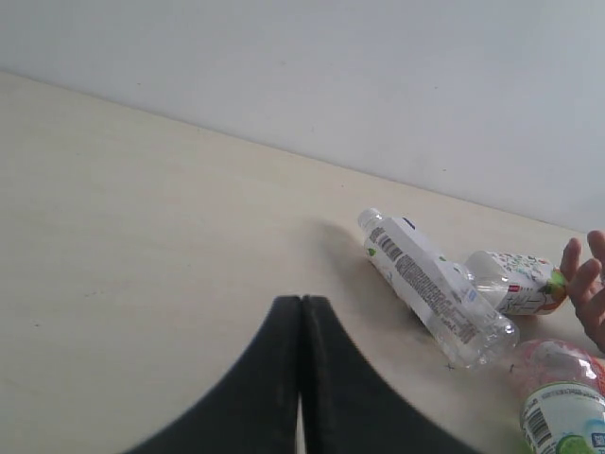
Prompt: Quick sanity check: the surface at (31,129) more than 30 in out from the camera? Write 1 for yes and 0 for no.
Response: 0

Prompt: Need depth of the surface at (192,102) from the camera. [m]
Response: approx. 0.650 m

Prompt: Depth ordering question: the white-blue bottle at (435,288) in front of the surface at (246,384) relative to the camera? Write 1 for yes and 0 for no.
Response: 0

